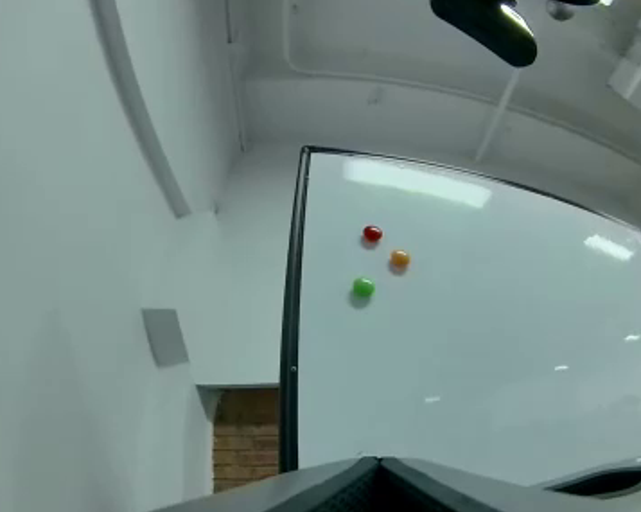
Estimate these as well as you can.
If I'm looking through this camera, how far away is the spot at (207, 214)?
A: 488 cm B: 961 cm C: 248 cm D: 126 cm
D
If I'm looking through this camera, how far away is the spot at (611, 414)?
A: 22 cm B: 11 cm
A
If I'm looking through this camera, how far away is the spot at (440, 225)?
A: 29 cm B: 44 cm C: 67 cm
B
